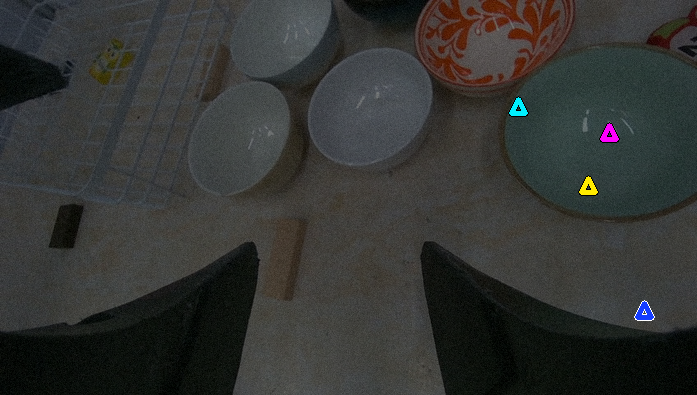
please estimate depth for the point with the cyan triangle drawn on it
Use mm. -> About 245 mm
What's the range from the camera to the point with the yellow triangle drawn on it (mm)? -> About 258 mm
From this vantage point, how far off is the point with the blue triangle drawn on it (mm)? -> About 232 mm
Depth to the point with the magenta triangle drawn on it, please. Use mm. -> About 250 mm
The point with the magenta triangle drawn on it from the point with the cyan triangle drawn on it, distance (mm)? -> About 70 mm
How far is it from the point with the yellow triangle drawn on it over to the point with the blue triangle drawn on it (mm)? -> About 90 mm
